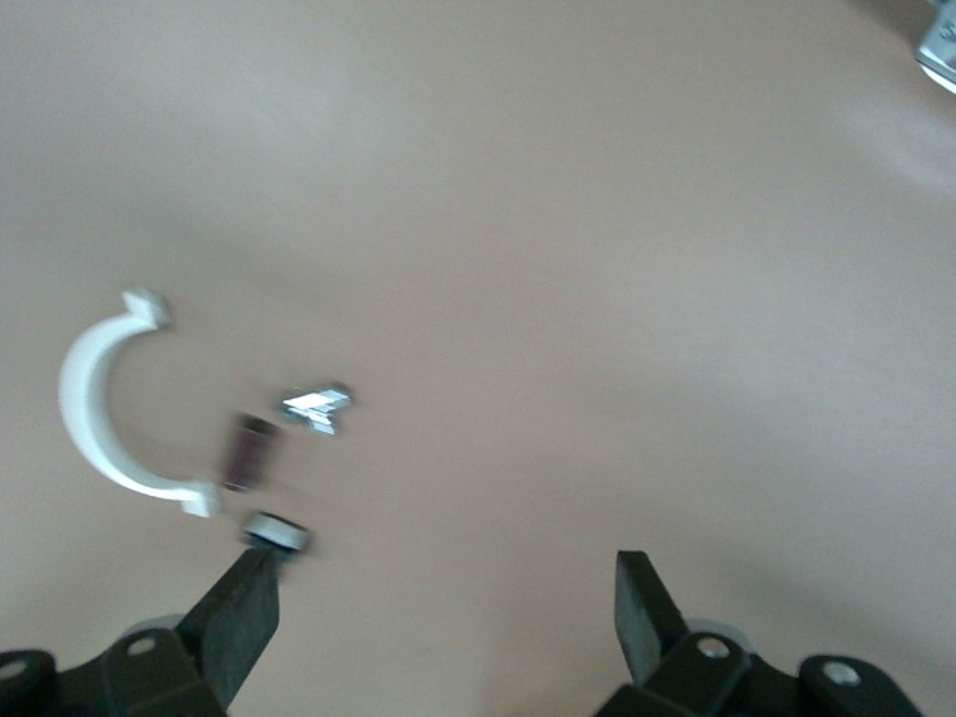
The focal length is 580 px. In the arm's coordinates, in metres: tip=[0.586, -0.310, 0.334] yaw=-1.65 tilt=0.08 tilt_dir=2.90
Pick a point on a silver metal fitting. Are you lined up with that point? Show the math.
Silver metal fitting: at (317, 407)
Going straight down, the gripper lands at: (476, 370)
Gap right in the image ≈ -0.135 m
Gap up in the image ≈ -0.027 m
Image right, in the arm's axes = (cos(yaw), sin(yaw)) = (cos(-1.65), sin(-1.65)) = (-0.079, -0.997)
Image up, in the arm's axes = (-sin(yaw), cos(yaw)) = (0.997, -0.079)
Move = gap right × image right + gap up × image up = -0.135 × (-0.079, -0.997) + (-0.027) × (0.997, -0.079) = (-0.016, 0.137) m
New position = tip + move = (0.586, -0.310) + (-0.016, 0.137) = (0.570, -0.173) m
Length of the move = √((-0.016)² + 0.137²) = 0.138 m
Lined up (within 0.02 m)? 0.138 ≥ 0.02, so no
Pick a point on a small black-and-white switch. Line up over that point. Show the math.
Small black-and-white switch: at (277, 532)
Going straight down, the gripper lands at: (476, 370)
Gap right in the image ≈ -0.180 m
Gap up in the image ≈ -0.143 m
Image right, in the arm's axes = (cos(yaw), sin(yaw)) = (cos(-1.65), sin(-1.65)) = (-0.079, -0.997)
Image up, in the arm's axes = (-sin(yaw), cos(yaw)) = (0.997, -0.079)
Move = gap right × image right + gap up × image up = -0.180 × (-0.079, -0.997) + (-0.143) × (0.997, -0.079) = (-0.128, 0.191) m
New position = tip + move = (0.586, -0.310) + (-0.128, 0.191) = (0.458, -0.119) m
Length of the move = √((-0.128)² + 0.191²) = 0.230 m
Already lined up (within 0.02 m)? 0.230 ≥ 0.02, so no
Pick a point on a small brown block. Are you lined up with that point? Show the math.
Small brown block: at (250, 451)
Going straight down, the gripper lands at: (476, 370)
Gap right in the image ≈ -0.198 m
Gap up in the image ≈ -0.068 m
Image right, in the arm's axes = (cos(yaw), sin(yaw)) = (cos(-1.65), sin(-1.65)) = (-0.079, -0.997)
Image up, in the arm's axes = (-sin(yaw), cos(yaw)) = (0.997, -0.079)
Move = gap right × image right + gap up × image up = -0.198 × (-0.079, -0.997) + (-0.068) × (0.997, -0.079) = (-0.052, 0.203) m
New position = tip + move = (0.586, -0.310) + (-0.052, 0.203) = (0.534, -0.107) m
Length of the move = √((-0.052)² + 0.203²) = 0.210 m
Lined up (within 0.02 m)? 0.210 ≥ 0.02, so no
